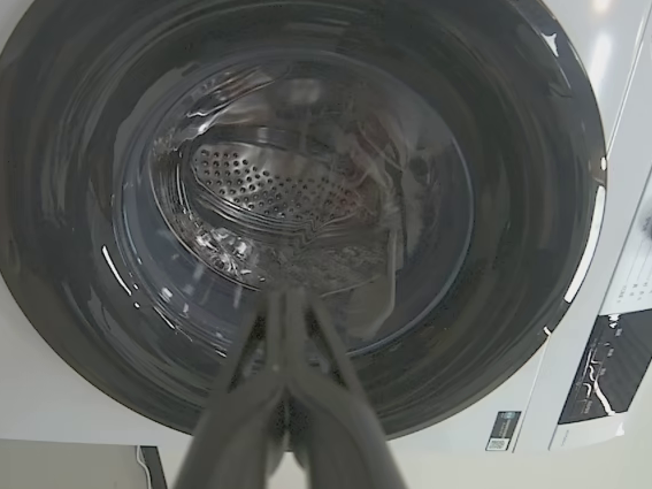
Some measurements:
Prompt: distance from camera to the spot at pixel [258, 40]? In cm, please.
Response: Around 42.8 cm.

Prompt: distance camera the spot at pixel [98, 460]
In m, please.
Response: That's 1.254 m.

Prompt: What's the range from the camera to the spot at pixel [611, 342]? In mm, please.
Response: Approximately 595 mm.

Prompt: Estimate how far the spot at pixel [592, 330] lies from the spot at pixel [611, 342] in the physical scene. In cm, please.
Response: Estimated: 2.8 cm.

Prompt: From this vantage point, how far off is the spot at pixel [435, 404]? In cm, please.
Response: Looks like 57.1 cm.

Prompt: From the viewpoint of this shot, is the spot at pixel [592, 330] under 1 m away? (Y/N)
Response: Y

